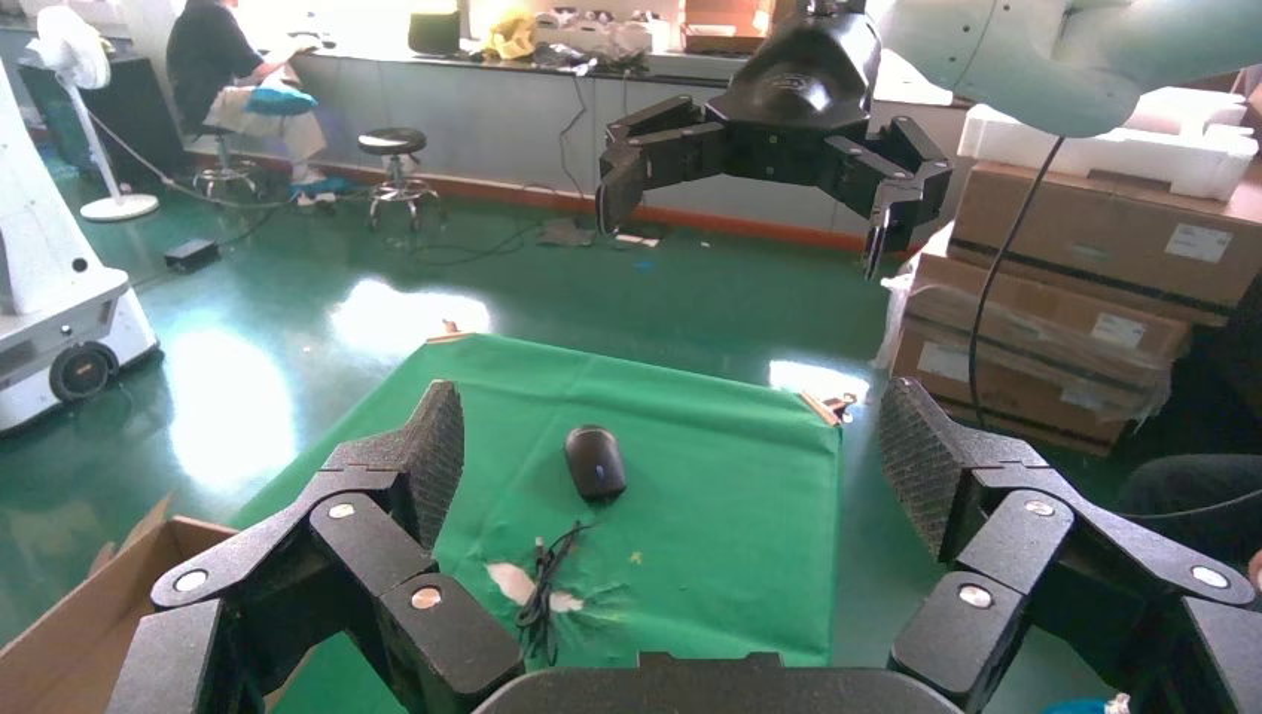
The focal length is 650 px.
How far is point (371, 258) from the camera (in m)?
2.989
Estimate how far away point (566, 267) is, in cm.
297.4
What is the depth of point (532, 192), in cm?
352.2
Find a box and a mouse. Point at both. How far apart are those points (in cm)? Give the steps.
Box: pixel (1145, 249), depth ~ 157.8 cm
Mouse: pixel (593, 454), depth ~ 69.7 cm
Offset across the image ~ 135.8 cm
Depth offset = 157.8 - 69.7 = 88.1 cm
Total distance = sqrt(offset across the image**2 + depth offset**2) = sqrt(135.8**2 + 88.1**2) = 161.9 cm
